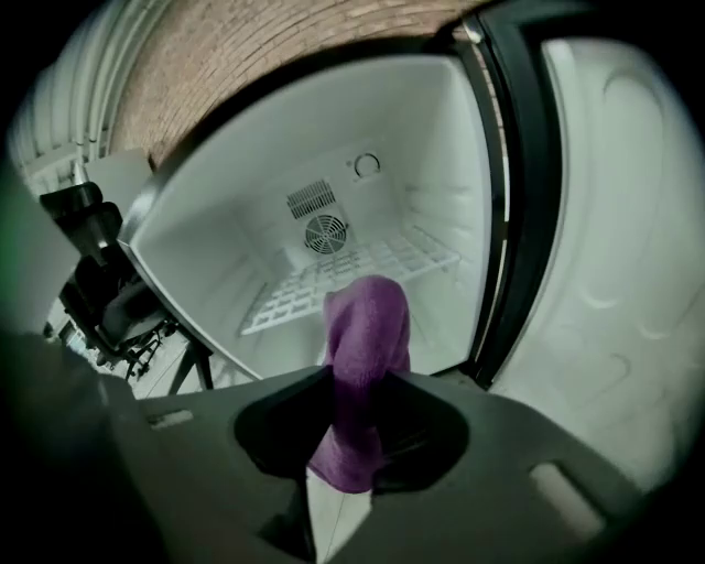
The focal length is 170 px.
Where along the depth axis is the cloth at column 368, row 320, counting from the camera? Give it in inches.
3.6 inches.

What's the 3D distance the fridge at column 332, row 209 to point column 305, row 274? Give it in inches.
Roughly 5.3 inches.

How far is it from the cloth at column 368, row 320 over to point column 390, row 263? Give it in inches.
Straight line: 4.9 inches.

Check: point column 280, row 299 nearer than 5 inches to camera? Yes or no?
No.

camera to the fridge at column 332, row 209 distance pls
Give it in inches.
Maybe 11.6 inches.

